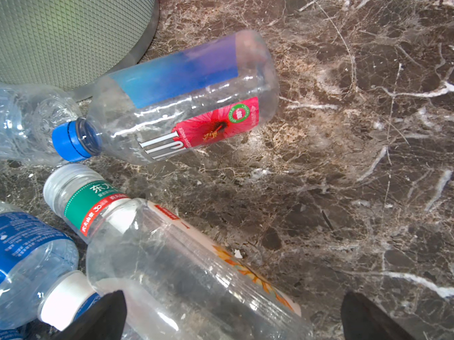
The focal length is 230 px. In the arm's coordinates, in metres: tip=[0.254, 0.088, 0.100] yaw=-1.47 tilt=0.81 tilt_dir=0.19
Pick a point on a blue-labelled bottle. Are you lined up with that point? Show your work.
Blue-labelled bottle: at (177, 102)
Spot straight below the gripper: (240, 284)
Error right in the picture ≈ -0.039 m
Error up in the picture ≈ 0.115 m
Picture right, in the arm's axes = (cos(yaw), sin(yaw)) = (cos(-1.47), sin(-1.47)) = (0.101, -0.995)
Picture up, in the arm's axes = (-sin(yaw), cos(yaw)) = (0.995, 0.101)
Move = error right × picture right + error up × picture up = -0.039 × (0.101, -0.995) + 0.115 × (0.995, 0.101) = (0.110, 0.050) m
Target = tip + move = (0.254, 0.088) + (0.110, 0.050) = (0.364, 0.138) m
Distance to move = √(0.110² + 0.050²) = 0.121 m
Lined up (within 0.02 m)? 0.121 ≥ 0.02, so no
